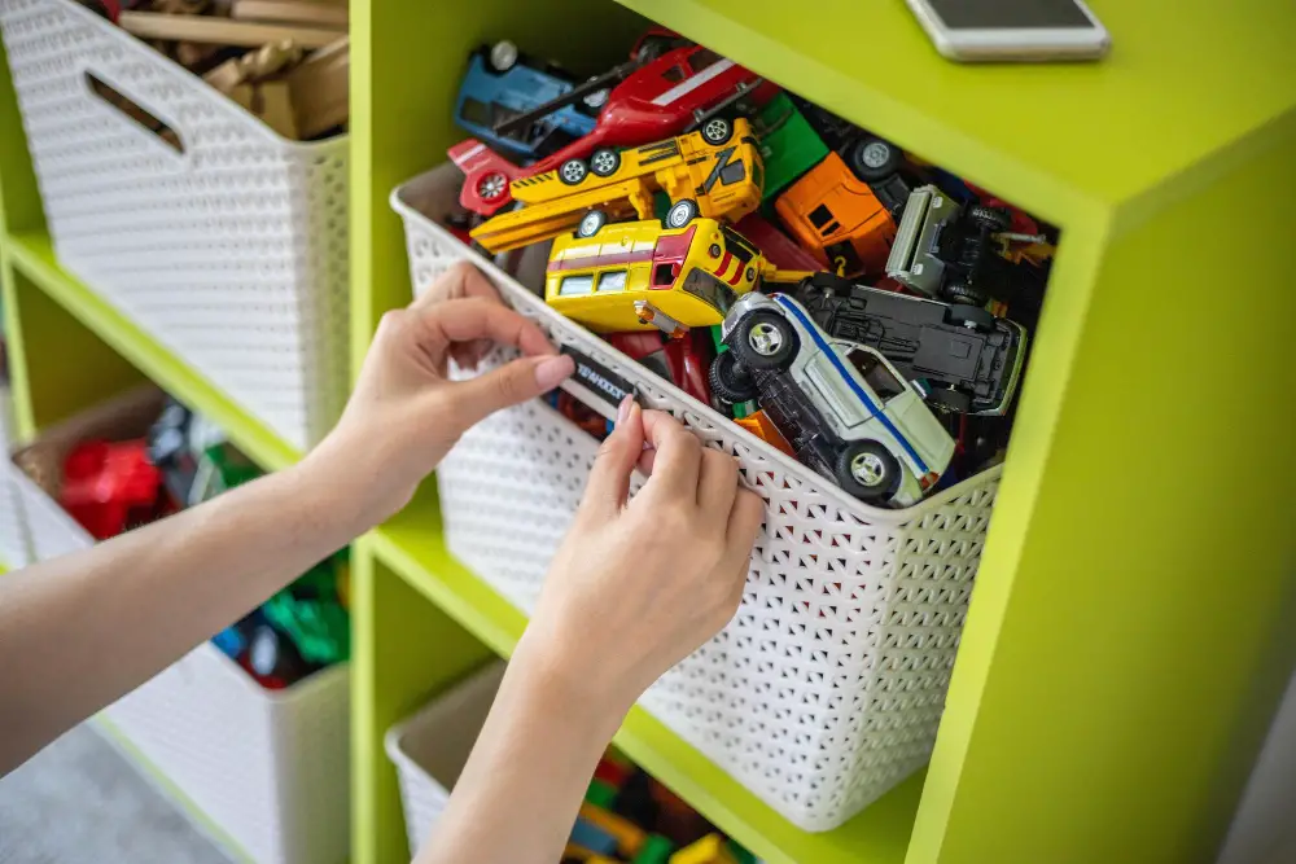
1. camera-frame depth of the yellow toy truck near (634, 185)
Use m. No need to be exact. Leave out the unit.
1.05
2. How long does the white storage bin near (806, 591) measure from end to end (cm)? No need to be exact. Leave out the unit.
39
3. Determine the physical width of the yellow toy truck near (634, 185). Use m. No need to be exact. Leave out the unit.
0.04
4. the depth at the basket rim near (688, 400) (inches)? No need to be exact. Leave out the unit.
39
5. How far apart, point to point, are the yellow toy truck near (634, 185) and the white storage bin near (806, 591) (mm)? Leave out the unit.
223
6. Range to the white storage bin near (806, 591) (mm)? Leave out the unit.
1011
